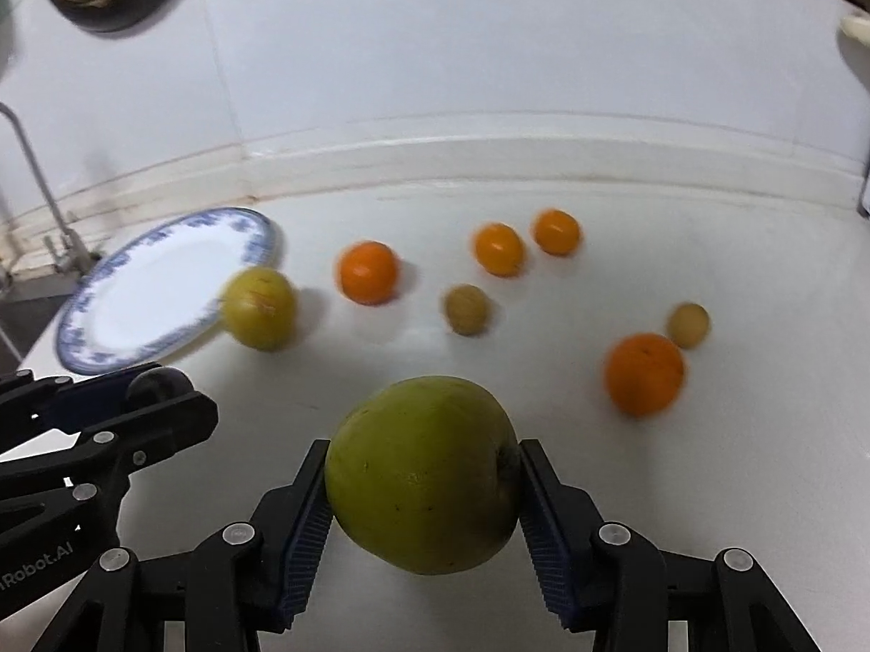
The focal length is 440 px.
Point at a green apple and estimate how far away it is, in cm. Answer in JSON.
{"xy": [424, 466], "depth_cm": 8.3}
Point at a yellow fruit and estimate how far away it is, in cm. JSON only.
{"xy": [258, 302], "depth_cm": 22.8}
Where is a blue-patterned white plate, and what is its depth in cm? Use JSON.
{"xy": [151, 296], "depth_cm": 31.4}
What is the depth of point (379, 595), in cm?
15.0
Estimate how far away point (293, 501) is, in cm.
8.9
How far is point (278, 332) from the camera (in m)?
0.24
